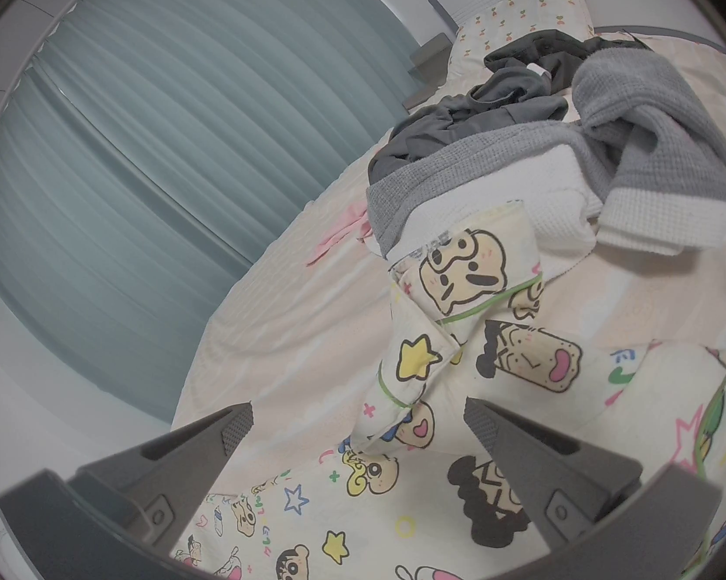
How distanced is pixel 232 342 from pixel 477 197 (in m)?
0.535

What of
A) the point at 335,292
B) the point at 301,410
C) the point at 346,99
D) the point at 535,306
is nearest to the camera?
the point at 535,306

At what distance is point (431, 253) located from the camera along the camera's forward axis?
4.61 inches

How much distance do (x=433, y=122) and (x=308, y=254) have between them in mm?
332

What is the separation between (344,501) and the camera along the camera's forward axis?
110 millimetres

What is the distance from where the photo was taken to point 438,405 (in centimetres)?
12.0

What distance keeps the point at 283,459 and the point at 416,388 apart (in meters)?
0.154

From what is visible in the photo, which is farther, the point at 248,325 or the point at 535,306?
the point at 248,325

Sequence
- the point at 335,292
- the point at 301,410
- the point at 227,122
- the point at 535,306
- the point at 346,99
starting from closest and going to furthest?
1. the point at 535,306
2. the point at 301,410
3. the point at 335,292
4. the point at 227,122
5. the point at 346,99

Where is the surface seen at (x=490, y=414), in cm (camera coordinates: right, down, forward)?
(4.9, 4.7, 7.3)

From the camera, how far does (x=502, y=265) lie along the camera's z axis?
0.102m

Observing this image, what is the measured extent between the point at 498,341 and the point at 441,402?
1.89 inches

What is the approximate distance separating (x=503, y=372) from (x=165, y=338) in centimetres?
171.3

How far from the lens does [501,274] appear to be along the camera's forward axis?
0.336 ft

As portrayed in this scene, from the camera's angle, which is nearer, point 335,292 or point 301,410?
point 301,410

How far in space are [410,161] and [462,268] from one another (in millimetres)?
205

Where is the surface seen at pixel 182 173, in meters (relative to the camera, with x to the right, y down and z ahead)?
(-0.895, -0.587, 0.850)

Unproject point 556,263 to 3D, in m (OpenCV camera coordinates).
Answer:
(0.110, -0.015, 0.105)

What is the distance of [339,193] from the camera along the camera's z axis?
24.79 inches

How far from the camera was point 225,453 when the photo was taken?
0.063 metres

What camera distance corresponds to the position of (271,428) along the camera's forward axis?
20.0 centimetres

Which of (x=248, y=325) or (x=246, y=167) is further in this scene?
(x=246, y=167)

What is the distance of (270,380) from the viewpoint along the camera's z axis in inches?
10.12
